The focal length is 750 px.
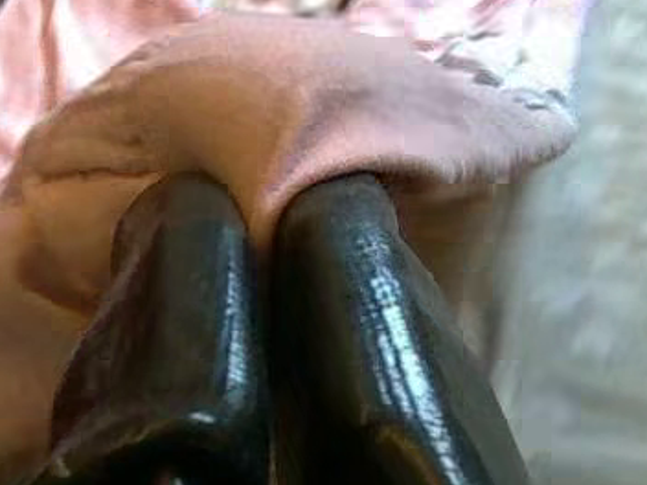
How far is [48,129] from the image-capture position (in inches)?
4.37

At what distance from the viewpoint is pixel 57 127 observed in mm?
108

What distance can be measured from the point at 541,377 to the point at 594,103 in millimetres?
267

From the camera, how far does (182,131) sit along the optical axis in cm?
9.0

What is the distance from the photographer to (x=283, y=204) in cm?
7.6

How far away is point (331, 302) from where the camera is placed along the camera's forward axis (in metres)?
0.063

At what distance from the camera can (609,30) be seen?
67.2 centimetres

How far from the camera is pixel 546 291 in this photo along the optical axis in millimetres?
490

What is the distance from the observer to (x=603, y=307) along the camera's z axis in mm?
492

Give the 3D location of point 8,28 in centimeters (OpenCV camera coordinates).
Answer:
(-24.2, -16.4, 53.7)

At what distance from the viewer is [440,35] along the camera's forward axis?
0.613 metres

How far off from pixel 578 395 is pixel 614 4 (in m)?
0.402

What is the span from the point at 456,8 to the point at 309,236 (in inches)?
24.37

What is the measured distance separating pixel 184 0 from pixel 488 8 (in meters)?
0.256

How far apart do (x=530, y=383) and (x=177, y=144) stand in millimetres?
400

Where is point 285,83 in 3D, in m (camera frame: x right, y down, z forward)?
(-0.005, -0.018, 0.085)

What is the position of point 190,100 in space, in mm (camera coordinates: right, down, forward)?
(-17, -18, 90)
